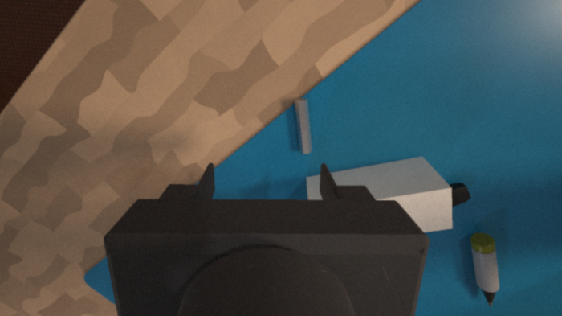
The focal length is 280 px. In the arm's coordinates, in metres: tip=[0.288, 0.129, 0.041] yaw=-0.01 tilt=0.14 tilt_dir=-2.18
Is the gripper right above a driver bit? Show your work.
Driver bit: at (303, 125)
Spot straight below the gripper: (274, 128)
Offset right in the image ~ 0.024 m
Offset up in the image ~ 0.006 m
Image right, in the arm's axes = (cos(yaw), sin(yaw)) = (cos(-0.01), sin(-0.01)) = (1.000, -0.010)
Image up, in the arm's axes = (-sin(yaw), cos(yaw)) = (0.010, 1.000)
Move = offset right * image right + offset up * image up = 0.024 * (1.000, -0.010) + 0.006 * (0.010, 1.000) = (0.024, 0.006) m
New position = tip + move = (0.288, 0.129) + (0.024, 0.006) = (0.312, 0.135) m
Distance to move = sqrt(0.024**2 + 0.006**2) = 0.025 m
Lined up (within 0.02 m)? 0.025 >= 0.02, so no
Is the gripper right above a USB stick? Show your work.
USB stick: at (459, 194)
Spot straight below the gripper: (274, 128)
Offset right in the image ~ 0.161 m
Offset up in the image ~ -0.052 m
Image right, in the arm's axes = (cos(yaw), sin(yaw)) = (cos(-0.01), sin(-0.01)) = (1.000, -0.010)
Image up, in the arm's axes = (-sin(yaw), cos(yaw)) = (0.010, 1.000)
Move = offset right * image right + offset up * image up = 0.161 * (1.000, -0.010) + (-0.052) * (0.010, 1.000) = (0.160, -0.054) m
New position = tip + move = (0.288, 0.129) + (0.160, -0.054) = (0.448, 0.075) m
Distance to move = sqrt(0.160**2 + (-0.054)**2) = 0.169 m
Lined up (within 0.02 m)? 0.169 >= 0.02, so no
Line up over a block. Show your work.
Block: at (402, 187)
Spot straight below the gripper: (274, 128)
Offset right in the image ~ 0.097 m
Offset up in the image ~ -0.029 m
Image right, in the arm's axes = (cos(yaw), sin(yaw)) = (cos(-0.01), sin(-0.01)) = (1.000, -0.010)
Image up, in the arm's axes = (-sin(yaw), cos(yaw)) = (0.010, 1.000)
Move = offset right * image right + offset up * image up = 0.097 * (1.000, -0.010) + (-0.029) * (0.010, 1.000) = (0.097, -0.030) m
New position = tip + move = (0.288, 0.129) + (0.097, -0.030) = (0.385, 0.099) m
Distance to move = sqrt(0.097**2 + (-0.030)**2) = 0.102 m
Lined up to begin with (within 0.02 m)? 0.102 >= 0.02, so no
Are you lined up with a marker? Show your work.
Marker: at (485, 264)
Spot straight below the gripper: (274, 128)
Offset right in the image ~ 0.196 m
Offset up in the image ~ -0.122 m
Image right, in the arm's axes = (cos(yaw), sin(yaw)) = (cos(-0.01), sin(-0.01)) = (1.000, -0.010)
Image up, in the arm's axes = (-sin(yaw), cos(yaw)) = (0.010, 1.000)
Move = offset right * image right + offset up * image up = 0.196 * (1.000, -0.010) + (-0.122) * (0.010, 1.000) = (0.195, -0.124) m
New position = tip + move = (0.288, 0.129) + (0.195, -0.124) = (0.483, 0.005) m
Distance to move = sqrt(0.195**2 + (-0.124)**2) = 0.231 m
Lined up (within 0.02 m)? 0.231 >= 0.02, so no
